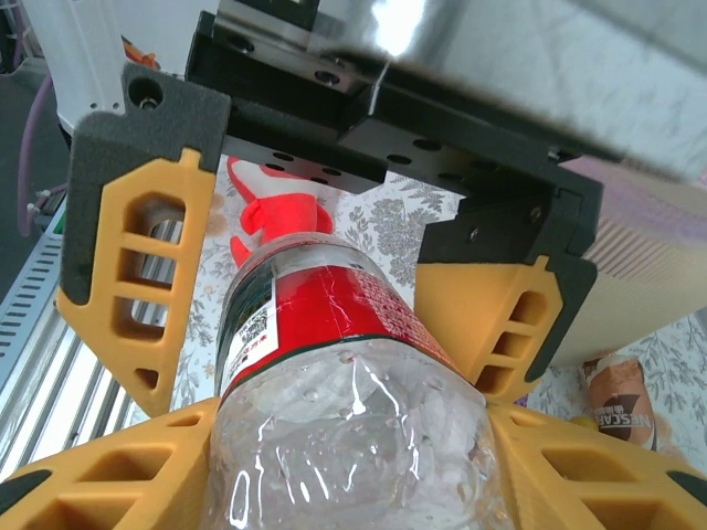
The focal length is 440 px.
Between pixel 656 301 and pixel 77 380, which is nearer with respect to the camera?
pixel 656 301

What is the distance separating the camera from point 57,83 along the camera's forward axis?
1.162 ft

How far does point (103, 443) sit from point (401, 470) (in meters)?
0.050

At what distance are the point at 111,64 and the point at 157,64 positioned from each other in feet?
1.309

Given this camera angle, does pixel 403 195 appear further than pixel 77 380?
Yes

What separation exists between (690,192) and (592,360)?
272mm

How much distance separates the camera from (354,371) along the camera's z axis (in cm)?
7.0

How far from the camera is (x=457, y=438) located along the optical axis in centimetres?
6.9

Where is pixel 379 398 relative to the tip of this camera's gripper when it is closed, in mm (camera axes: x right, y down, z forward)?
(3, -13, -26)

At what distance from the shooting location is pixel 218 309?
485 millimetres

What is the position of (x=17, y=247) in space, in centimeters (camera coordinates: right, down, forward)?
(-37.8, -1.8, 48.3)

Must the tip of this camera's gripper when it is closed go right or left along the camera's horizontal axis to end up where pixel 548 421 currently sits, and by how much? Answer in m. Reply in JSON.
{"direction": "right", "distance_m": 0.036}

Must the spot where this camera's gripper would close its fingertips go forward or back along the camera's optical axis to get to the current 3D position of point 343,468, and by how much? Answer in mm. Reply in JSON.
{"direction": "back", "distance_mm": 31}

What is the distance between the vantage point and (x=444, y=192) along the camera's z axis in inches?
26.31

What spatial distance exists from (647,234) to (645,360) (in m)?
0.328

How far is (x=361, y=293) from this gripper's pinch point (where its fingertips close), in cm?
2.8

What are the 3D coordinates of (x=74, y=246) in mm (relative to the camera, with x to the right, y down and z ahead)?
(-55, -3, 84)

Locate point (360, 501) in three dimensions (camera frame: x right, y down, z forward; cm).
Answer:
(0.1, 3.3, 6.1)

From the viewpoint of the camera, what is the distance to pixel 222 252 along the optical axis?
530 millimetres

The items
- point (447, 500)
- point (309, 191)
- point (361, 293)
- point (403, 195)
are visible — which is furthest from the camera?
point (403, 195)

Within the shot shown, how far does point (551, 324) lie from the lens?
12.2 cm

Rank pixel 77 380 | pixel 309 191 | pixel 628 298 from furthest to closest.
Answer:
pixel 309 191 → pixel 77 380 → pixel 628 298

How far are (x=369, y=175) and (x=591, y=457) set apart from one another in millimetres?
96

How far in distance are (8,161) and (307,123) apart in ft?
2.034

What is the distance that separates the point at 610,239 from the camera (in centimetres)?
32.5

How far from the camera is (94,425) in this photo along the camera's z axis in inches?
15.52

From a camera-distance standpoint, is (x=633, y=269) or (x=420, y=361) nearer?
(x=420, y=361)
